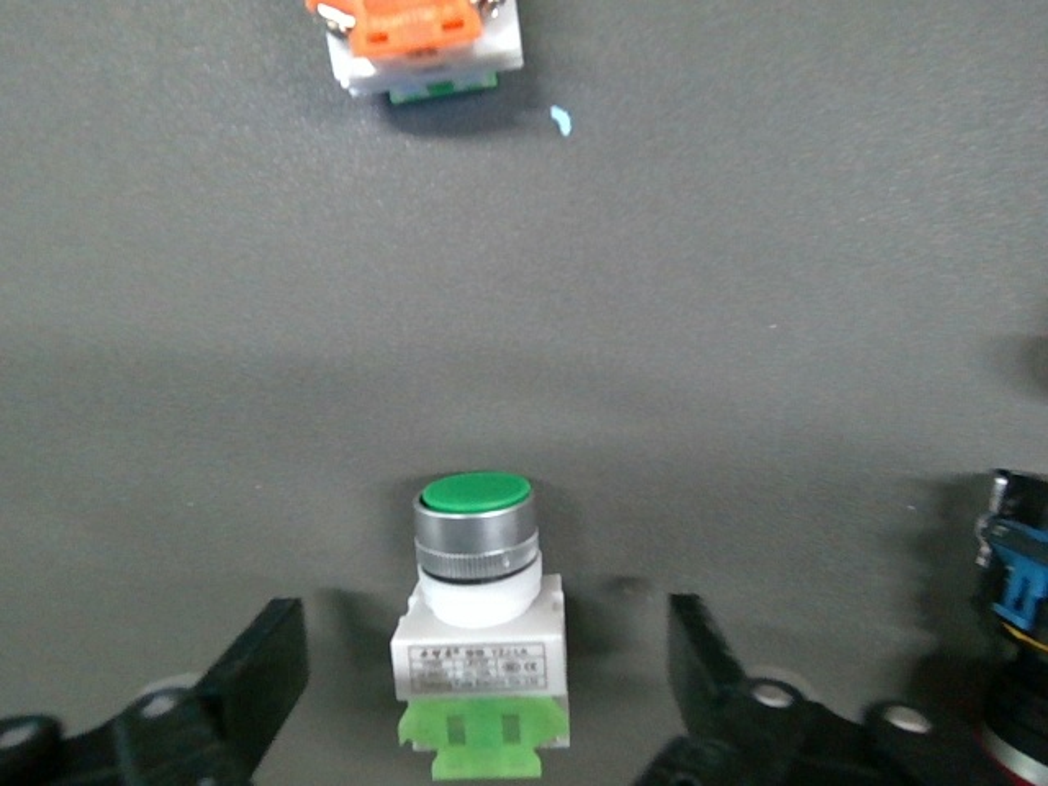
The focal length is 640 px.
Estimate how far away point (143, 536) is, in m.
0.162
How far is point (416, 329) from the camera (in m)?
0.150
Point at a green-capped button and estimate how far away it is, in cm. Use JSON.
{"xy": [470, 492], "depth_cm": 14.2}
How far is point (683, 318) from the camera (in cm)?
14.8
